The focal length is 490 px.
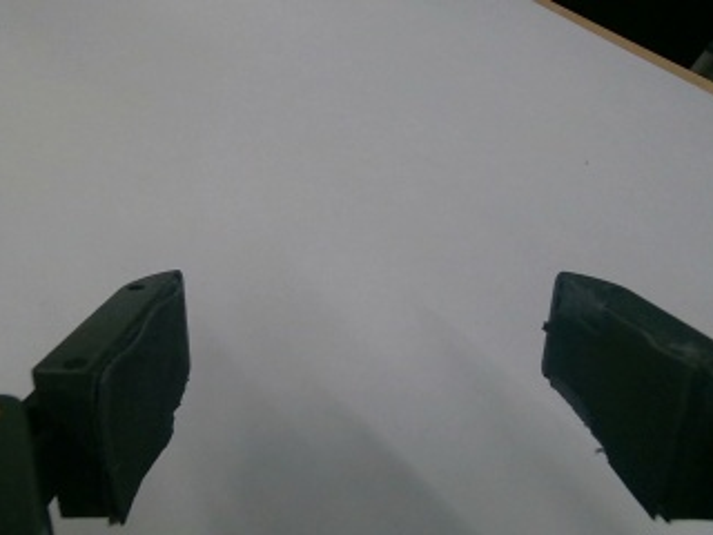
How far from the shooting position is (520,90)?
0.283 m

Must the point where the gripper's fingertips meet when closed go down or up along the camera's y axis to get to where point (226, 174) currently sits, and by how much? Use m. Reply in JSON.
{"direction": "up", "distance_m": 0.041}

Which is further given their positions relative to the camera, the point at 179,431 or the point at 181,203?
the point at 181,203

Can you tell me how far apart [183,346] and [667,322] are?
8.2cm

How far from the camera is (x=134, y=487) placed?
0.226 ft

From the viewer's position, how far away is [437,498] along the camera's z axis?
0.122 meters

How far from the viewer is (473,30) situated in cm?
32.8

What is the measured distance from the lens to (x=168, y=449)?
0.112 m

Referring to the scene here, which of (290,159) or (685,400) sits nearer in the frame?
(685,400)

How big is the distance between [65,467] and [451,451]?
0.315ft

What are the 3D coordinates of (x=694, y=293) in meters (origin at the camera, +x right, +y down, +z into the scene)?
(0.133, 0.010, 0.199)

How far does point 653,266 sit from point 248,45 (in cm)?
21.4

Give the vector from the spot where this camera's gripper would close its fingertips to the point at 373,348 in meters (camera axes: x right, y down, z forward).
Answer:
(0.003, 0.018, 0.032)

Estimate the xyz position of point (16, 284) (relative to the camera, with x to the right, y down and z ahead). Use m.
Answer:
(-0.095, 0.005, 0.129)

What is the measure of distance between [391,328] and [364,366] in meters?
0.017

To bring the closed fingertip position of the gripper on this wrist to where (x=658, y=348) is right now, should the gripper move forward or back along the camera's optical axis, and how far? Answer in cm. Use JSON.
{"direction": "back", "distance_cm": 4.3}

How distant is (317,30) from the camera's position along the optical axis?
276 millimetres

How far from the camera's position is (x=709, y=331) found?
18.7 centimetres

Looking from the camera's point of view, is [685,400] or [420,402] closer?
[685,400]

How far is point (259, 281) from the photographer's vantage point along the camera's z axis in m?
0.151

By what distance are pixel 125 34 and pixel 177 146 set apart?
0.297 feet

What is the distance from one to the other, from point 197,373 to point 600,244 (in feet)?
0.549

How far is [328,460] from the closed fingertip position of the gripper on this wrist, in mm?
43

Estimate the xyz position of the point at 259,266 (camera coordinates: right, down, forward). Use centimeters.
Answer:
(-3.1, 0.0, 15.4)

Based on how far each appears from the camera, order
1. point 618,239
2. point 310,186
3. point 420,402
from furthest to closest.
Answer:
point 618,239 → point 310,186 → point 420,402

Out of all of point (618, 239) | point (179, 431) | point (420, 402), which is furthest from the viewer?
point (618, 239)

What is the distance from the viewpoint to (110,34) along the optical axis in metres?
0.223
